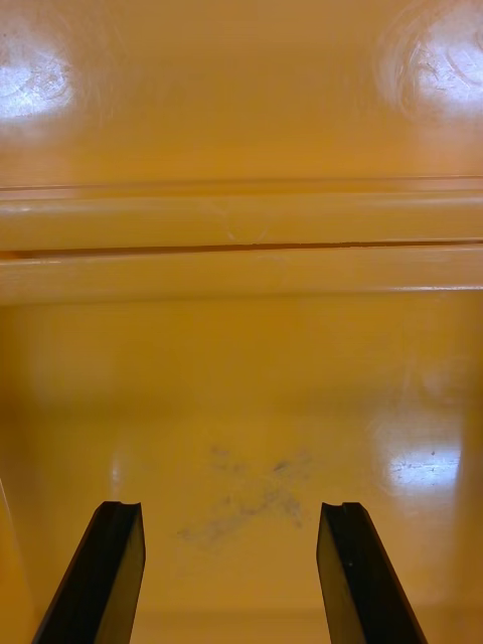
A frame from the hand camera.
<question>Camera-to-spot at (268,54) range? Use centimetres. Reply in plain English.</question>
<answer>The camera is 15.7 cm from the spot at (268,54).</answer>
<question>How far away does the spot at (237,44) sit from the point where this was shot? Use centimetres. Reply in plain English.</question>
<answer>Close to 15.6 cm.</answer>
<question>How far does the spot at (73,352) lie from the point of view of this shot? Use centimetres. Reply in plain English.</question>
<answer>20.1 cm, roughly.</answer>
<question>I need the depth offset of the spot at (261,13) relative to the spot at (368,240), please. Use centimetres. Reply in plain English.</question>
<answer>That's about 3.3 cm.</answer>
